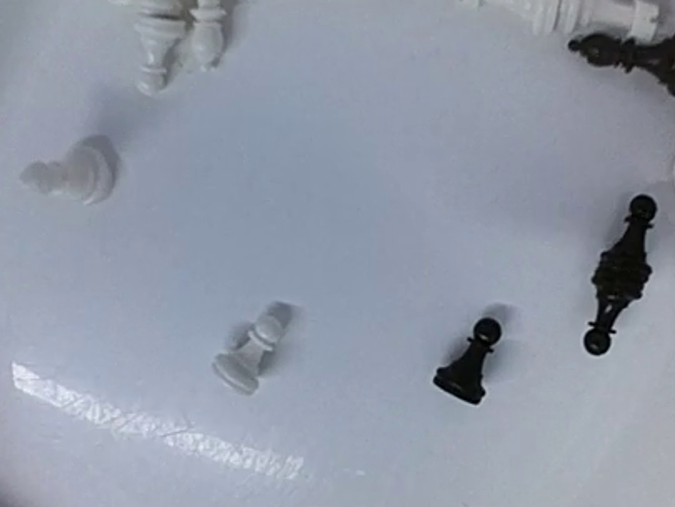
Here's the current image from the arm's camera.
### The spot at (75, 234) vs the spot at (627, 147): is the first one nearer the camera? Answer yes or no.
No.

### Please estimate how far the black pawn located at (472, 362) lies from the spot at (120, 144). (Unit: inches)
5.0 inches.

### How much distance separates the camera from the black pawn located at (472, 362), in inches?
6.2 inches.

